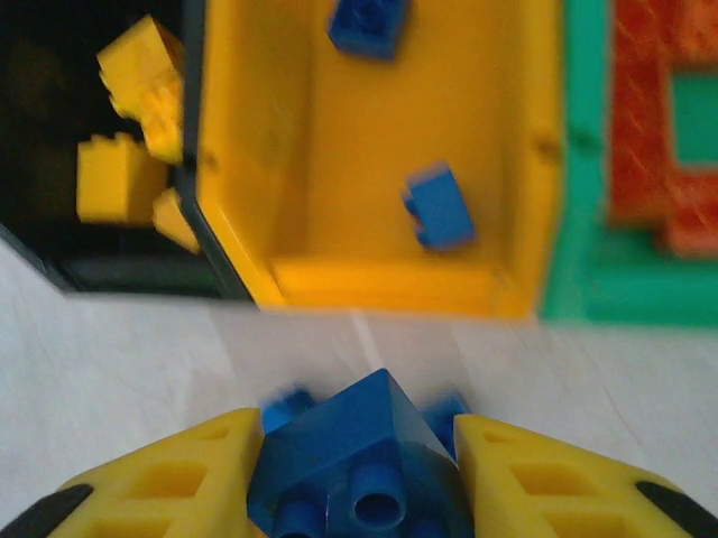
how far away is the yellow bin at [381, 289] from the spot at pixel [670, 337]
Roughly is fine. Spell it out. one hundred twenty-five millimetres
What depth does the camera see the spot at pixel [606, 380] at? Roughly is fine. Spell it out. one hundred ninety-three millimetres
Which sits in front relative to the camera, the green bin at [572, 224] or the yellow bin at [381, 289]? the green bin
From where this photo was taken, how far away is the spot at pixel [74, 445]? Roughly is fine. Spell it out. two hundred seventy-six millimetres
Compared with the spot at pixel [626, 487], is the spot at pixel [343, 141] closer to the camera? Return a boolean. false
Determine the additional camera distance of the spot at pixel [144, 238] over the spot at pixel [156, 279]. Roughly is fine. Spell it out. forty-four millimetres
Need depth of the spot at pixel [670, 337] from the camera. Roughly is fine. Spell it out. one hundred eighty-six millimetres
